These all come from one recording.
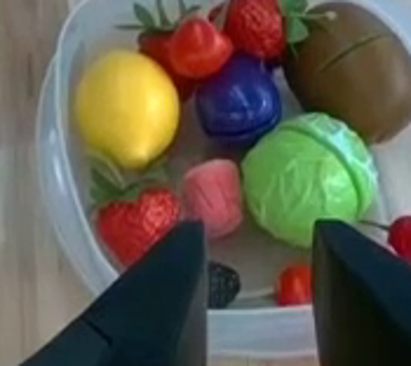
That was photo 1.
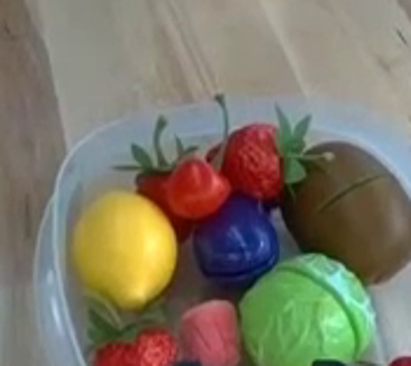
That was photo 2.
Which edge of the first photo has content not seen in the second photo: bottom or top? Bottom.
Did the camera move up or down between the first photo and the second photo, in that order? Up.
